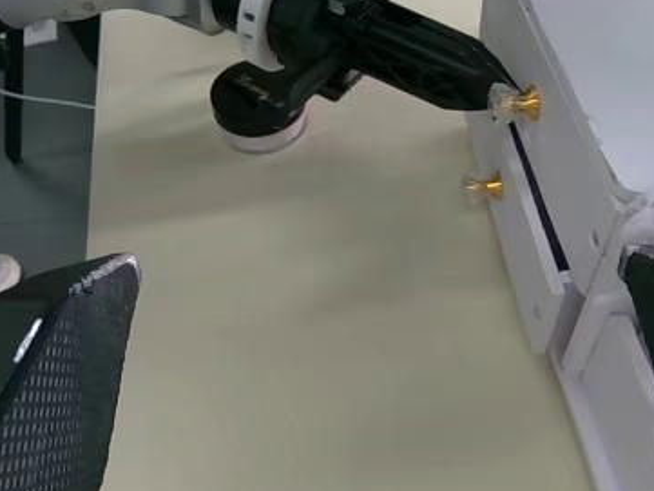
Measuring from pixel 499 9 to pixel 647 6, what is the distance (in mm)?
63

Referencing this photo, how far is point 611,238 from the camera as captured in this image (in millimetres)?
230

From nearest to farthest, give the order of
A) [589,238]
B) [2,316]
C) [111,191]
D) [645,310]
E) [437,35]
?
[2,316], [645,310], [589,238], [437,35], [111,191]

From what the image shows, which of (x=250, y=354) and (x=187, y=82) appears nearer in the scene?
(x=250, y=354)

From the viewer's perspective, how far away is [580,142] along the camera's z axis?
23.9 centimetres

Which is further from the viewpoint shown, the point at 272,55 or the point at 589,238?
the point at 272,55

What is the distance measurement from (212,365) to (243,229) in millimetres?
78

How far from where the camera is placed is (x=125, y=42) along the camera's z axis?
462 mm

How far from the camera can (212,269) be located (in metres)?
0.350

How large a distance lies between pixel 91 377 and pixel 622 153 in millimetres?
191

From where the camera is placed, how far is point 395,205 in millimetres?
368

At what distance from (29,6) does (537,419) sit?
11.22 inches

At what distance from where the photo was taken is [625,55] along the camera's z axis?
0.822ft

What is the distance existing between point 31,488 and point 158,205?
320 mm

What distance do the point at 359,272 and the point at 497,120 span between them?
3.81 inches

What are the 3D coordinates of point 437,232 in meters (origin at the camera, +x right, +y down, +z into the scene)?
(0.054, -0.007, 0.355)

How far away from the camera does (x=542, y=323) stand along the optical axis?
288mm

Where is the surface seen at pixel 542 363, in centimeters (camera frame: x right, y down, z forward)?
(9.3, 5.1, 31.1)

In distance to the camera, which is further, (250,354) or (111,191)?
(111,191)

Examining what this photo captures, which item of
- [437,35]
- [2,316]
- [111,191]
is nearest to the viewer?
[2,316]

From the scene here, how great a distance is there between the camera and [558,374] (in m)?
0.296

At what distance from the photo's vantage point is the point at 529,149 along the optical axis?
0.282m

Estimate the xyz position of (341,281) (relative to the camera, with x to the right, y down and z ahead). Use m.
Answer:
(0.006, 0.017, 0.341)
